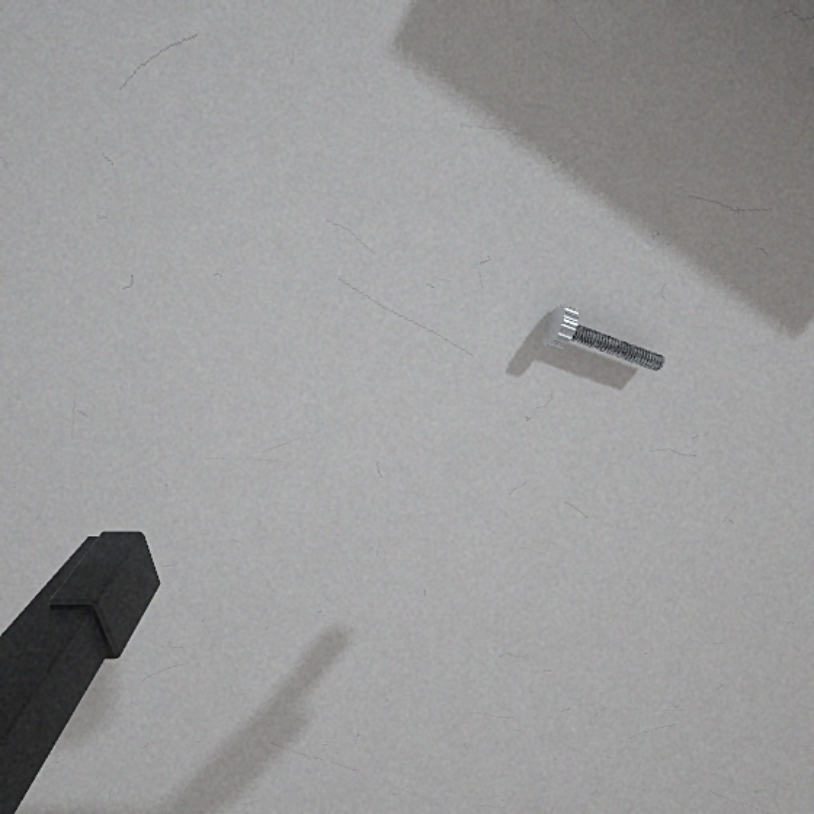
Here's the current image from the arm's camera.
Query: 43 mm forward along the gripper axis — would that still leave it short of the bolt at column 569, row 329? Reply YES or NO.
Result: YES.
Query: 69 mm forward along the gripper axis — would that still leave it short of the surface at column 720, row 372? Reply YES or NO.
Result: YES.
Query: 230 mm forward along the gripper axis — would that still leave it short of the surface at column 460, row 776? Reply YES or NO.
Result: NO.
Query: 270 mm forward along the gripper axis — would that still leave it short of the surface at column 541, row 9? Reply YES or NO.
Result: NO.
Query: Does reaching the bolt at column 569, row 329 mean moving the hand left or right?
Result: Right.
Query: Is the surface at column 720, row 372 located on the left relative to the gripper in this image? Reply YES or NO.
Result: NO.
